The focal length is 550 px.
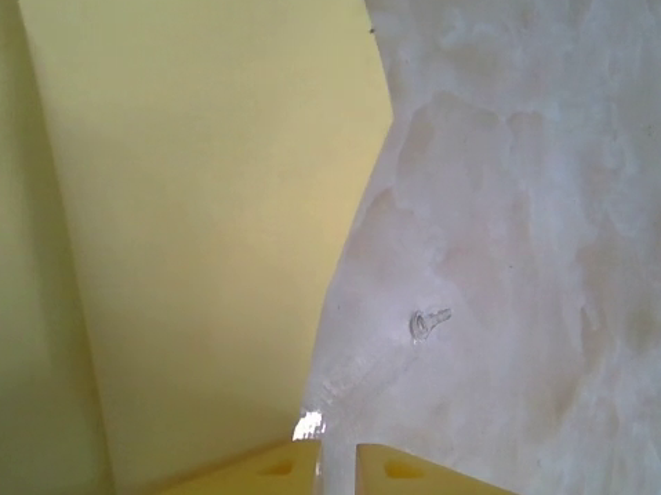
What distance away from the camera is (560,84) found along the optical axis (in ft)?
0.551

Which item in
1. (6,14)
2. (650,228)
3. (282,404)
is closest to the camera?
(6,14)

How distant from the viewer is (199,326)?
87mm

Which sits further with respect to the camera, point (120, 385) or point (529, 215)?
point (529, 215)

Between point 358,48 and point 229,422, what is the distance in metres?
0.078

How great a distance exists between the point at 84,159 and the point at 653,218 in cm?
20.4

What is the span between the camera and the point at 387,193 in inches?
4.60

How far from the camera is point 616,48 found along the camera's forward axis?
0.643ft

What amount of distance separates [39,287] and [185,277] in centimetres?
2.1

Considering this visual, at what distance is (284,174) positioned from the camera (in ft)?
0.327

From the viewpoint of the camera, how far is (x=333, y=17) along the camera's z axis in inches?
4.34

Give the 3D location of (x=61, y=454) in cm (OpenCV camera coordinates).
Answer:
(-3.7, 2.8, 7.3)

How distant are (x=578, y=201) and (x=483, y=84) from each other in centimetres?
5.5

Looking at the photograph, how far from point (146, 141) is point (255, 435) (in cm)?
5.1

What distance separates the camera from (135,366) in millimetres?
80

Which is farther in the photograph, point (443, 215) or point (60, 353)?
point (443, 215)

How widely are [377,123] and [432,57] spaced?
2.7 centimetres

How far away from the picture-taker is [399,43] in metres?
0.123

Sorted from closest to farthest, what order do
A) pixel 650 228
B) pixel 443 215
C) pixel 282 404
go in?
pixel 282 404
pixel 443 215
pixel 650 228

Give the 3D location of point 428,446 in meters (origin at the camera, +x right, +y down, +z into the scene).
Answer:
(0.022, 0.044, 0.118)

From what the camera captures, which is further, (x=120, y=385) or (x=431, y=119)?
(x=431, y=119)

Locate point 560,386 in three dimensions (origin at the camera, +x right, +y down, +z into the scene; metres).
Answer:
(0.067, 0.040, 0.155)

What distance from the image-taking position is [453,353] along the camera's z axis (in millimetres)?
126
